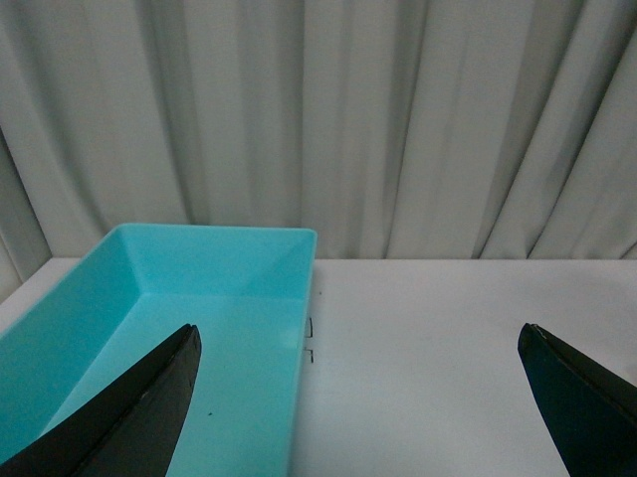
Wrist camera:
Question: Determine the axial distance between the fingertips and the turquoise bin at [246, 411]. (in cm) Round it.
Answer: About 17 centimeters.

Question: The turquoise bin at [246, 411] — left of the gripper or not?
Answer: Yes

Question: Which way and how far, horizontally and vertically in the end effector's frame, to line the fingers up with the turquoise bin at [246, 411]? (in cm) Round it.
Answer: Left by 8 centimeters and down by 25 centimeters.

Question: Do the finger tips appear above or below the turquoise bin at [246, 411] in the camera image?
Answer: Above.

